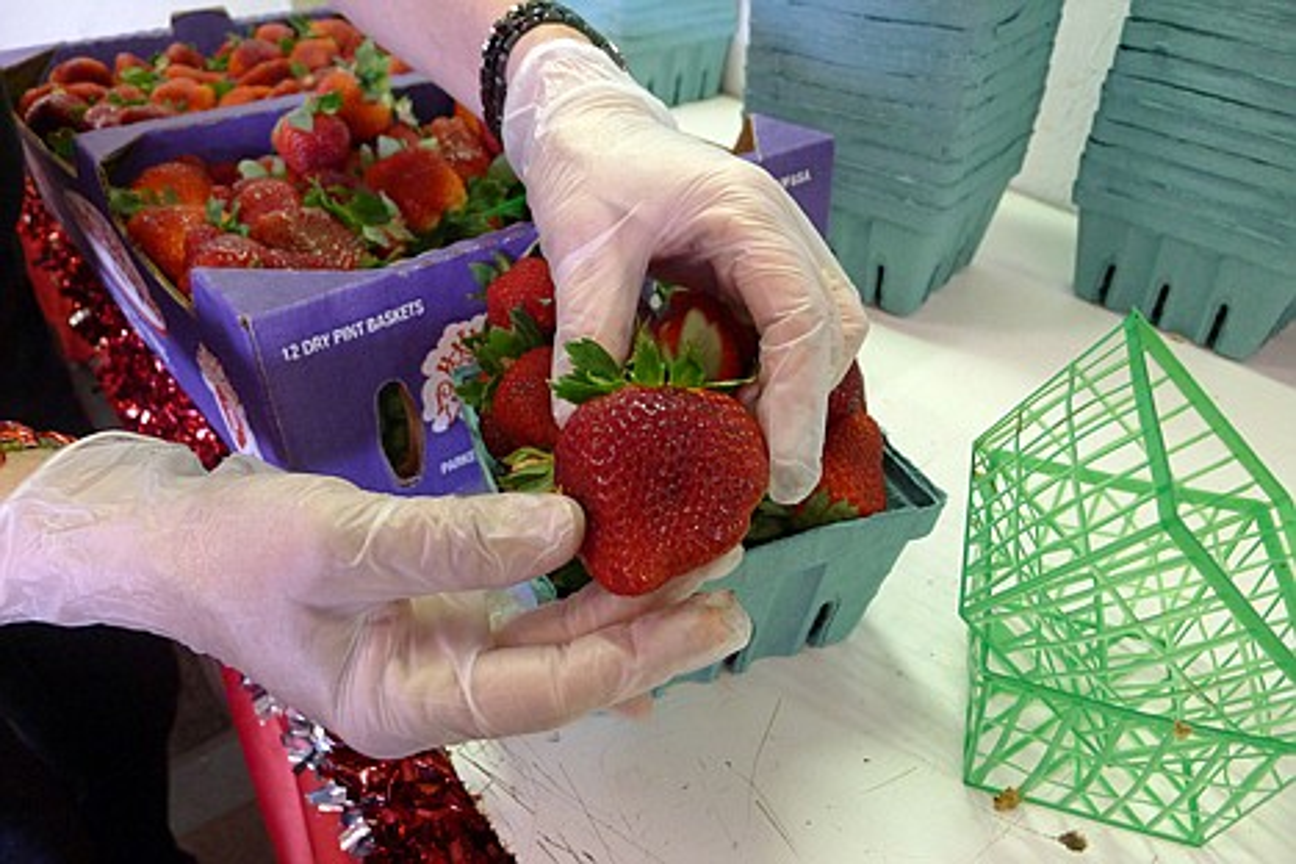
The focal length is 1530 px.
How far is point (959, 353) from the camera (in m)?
0.855
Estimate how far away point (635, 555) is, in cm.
49.9
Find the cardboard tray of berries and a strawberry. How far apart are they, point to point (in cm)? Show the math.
Cardboard tray of berries: pixel (328, 270), depth ≈ 71.3 cm
Strawberry: pixel (654, 466), depth ≈ 49.7 cm
Difference in the image plane ≈ 17.5 cm
Depth difference = 71.3 - 49.7 = 21.6 cm
Total distance = √(difference in the image plane² + depth difference²) = √(17.5² + 21.6²) = 27.8 cm
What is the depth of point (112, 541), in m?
0.547
